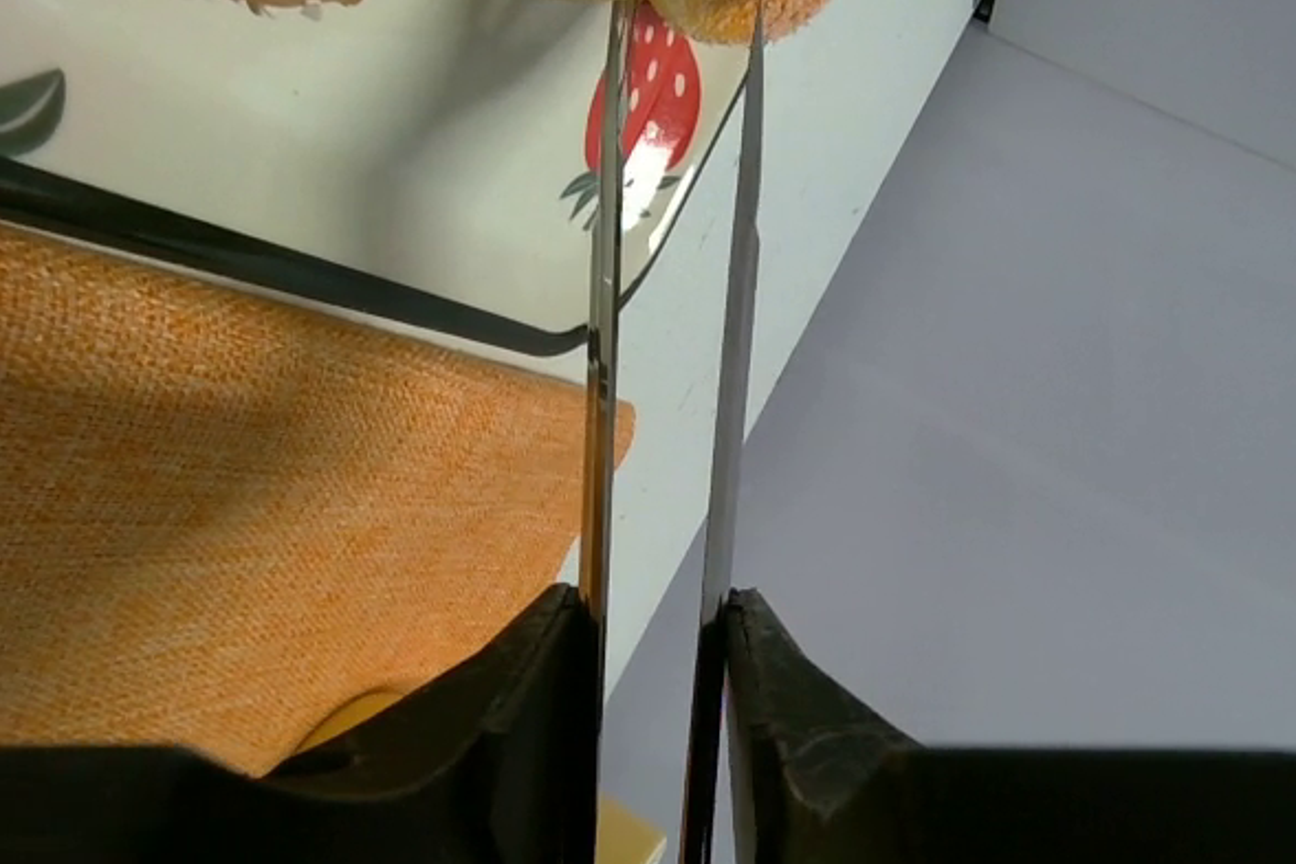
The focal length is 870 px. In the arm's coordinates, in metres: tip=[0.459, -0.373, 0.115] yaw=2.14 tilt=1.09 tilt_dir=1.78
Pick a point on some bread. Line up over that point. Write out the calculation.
Bread: at (709, 7)
Where the gripper would land: (317, 422)
Offset right in the image ≈ 0.115 m
Offset up in the image ≈ 0.016 m
Image right, in the arm's axes = (cos(yaw), sin(yaw)) = (cos(2.14), sin(2.14)) = (-0.539, 0.842)
Image up, in the arm's axes = (-sin(yaw), cos(yaw)) = (-0.842, -0.539)
Move = offset right × image right + offset up × image up = 0.115 × (-0.539, 0.842) + 0.016 × (-0.842, -0.539) = (-0.075, 0.088) m
Target = tip + move = (0.459, -0.373) + (-0.075, 0.088) = (0.384, -0.285) m
Length of the move = √((-0.075)² + 0.088²) = 0.116 m
Already lined up (within 0.02 m)? 0.116 ≥ 0.02, so no
